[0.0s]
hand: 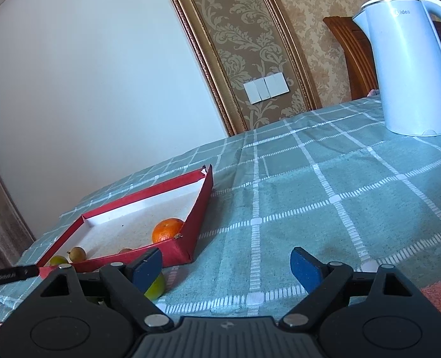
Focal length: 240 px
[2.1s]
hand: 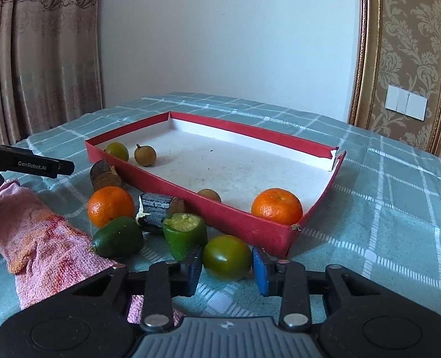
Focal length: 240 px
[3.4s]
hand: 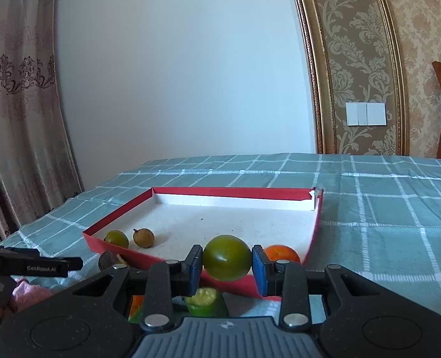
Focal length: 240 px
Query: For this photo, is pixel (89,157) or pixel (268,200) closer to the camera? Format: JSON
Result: {"value": "pixel (268,200)"}
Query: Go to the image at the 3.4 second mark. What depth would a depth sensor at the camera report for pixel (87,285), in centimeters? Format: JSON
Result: {"value_cm": 7.0}
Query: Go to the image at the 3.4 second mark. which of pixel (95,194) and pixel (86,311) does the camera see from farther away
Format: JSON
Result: {"value": "pixel (95,194)"}
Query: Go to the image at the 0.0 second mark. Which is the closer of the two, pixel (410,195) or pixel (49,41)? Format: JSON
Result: {"value": "pixel (410,195)"}
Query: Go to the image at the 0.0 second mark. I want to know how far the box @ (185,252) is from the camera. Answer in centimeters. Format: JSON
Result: {"value_cm": 23.1}
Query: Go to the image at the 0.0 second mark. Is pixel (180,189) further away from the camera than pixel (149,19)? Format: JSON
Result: {"value": false}
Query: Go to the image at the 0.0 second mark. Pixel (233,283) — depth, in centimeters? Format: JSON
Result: {"value_cm": 18.6}
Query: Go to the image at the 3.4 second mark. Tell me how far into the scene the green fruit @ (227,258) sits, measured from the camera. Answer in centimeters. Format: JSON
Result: {"value_cm": 12.9}
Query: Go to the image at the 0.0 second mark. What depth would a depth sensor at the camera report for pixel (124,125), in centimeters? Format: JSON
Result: {"value_cm": 95.3}
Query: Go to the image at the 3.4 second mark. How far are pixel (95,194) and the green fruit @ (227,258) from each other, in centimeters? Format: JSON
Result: {"value_cm": 60.7}
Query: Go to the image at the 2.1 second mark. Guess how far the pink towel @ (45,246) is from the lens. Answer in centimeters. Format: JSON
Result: {"value_cm": 14.8}
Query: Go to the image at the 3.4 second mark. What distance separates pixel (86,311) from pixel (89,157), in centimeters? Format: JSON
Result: {"value_cm": 128.4}
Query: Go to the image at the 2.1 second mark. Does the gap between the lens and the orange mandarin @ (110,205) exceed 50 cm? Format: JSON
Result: {"value": false}
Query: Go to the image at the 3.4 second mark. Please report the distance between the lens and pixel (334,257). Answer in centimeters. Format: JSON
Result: {"value_cm": 23.5}
